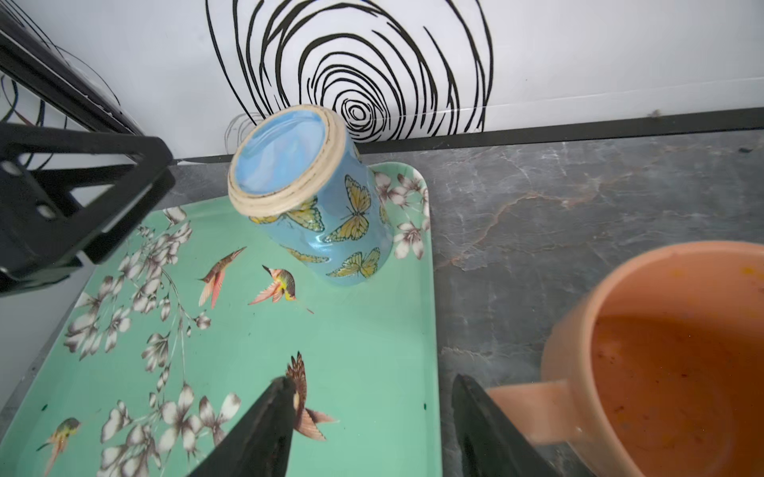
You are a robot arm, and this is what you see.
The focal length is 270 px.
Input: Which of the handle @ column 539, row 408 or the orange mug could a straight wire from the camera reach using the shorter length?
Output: The handle
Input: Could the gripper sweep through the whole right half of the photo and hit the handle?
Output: Yes
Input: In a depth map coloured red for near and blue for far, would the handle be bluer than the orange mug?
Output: No
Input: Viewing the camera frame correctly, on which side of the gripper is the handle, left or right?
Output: Right
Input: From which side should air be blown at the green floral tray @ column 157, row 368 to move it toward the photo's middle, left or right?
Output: Left
